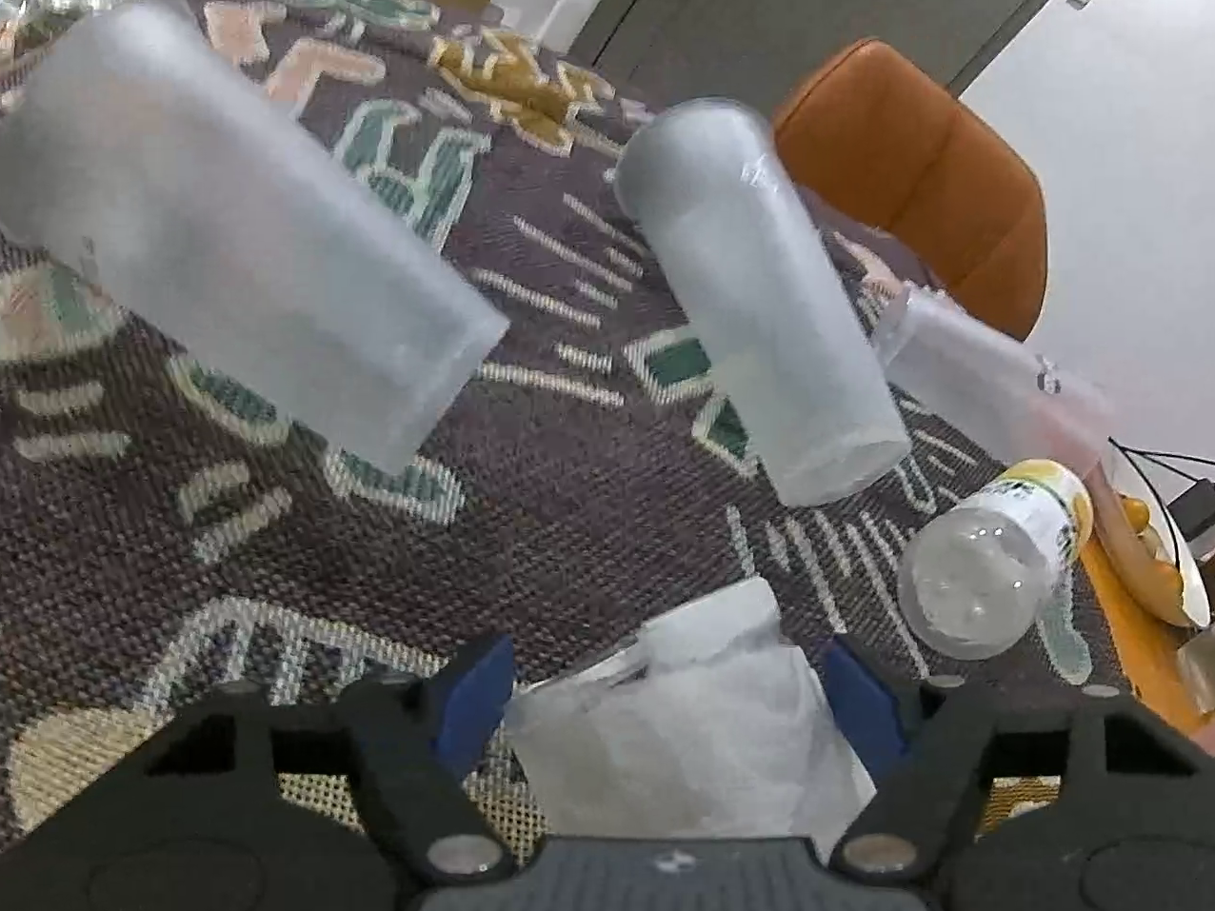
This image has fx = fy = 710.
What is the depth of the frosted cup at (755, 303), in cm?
29.4
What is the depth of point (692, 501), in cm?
25.0
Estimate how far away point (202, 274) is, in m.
0.147
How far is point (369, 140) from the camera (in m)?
0.265
